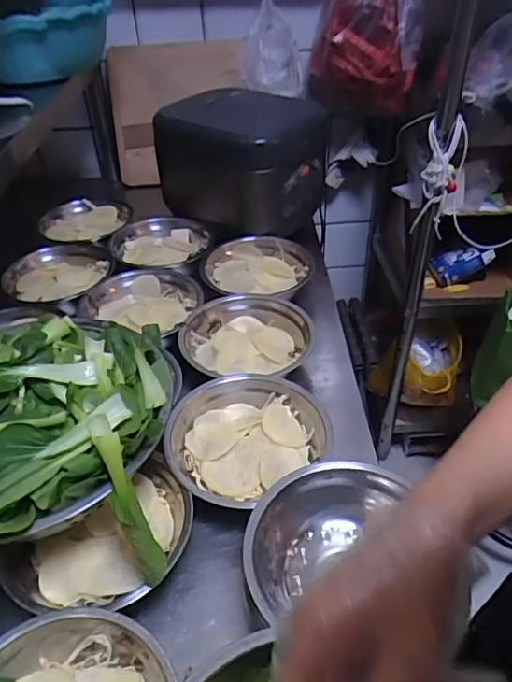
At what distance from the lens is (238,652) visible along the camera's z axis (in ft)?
1.12

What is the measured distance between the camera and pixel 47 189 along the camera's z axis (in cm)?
131.0

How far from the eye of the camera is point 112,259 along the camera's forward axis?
96.2 centimetres

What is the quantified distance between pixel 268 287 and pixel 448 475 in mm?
643

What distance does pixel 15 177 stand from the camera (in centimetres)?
120.7

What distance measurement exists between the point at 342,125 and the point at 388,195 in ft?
0.74

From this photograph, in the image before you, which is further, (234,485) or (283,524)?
(234,485)

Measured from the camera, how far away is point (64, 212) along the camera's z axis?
1105 millimetres

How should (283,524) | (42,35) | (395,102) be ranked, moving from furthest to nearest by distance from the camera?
1. (395,102)
2. (42,35)
3. (283,524)

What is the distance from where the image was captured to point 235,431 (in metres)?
0.64

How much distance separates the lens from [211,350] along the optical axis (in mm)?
771

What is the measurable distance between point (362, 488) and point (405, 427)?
3.328ft

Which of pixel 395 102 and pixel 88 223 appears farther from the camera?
pixel 395 102

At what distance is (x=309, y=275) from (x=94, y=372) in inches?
18.21

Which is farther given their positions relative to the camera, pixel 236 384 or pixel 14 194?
pixel 14 194

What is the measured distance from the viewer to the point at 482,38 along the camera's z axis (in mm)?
1021

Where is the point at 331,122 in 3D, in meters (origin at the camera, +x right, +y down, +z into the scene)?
(0.172, -0.499, 1.230)

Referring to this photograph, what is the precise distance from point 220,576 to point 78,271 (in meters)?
0.61

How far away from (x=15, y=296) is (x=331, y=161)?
2.667ft

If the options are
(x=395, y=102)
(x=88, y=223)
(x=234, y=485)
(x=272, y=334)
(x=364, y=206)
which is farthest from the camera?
(x=364, y=206)

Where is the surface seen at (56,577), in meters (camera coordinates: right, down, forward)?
(-0.196, 0.233, 0.529)

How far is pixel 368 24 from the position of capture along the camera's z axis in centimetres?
104.2

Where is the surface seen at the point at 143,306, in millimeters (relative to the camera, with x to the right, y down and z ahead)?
(-181, -55, 865)
